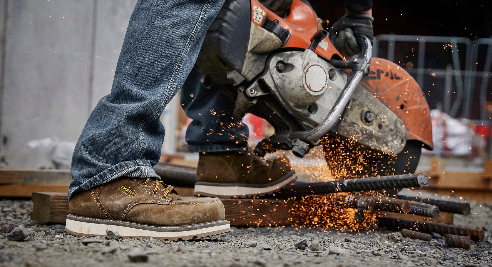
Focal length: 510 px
Distance from camera to the second work boot near <241, 175>: does it exceed 0.94 m?
=> yep
Compared with the wood block near <258, 211>, is the brown leather work boot near <143, 212> farther from the camera?
=> nope
Depth reading at the rusty rebar near <357, 185>? Measure in meters.
=> 1.13 m
Quick sanity check: the black glove near <351, 32> more than 1 m out from the camera?
=> yep
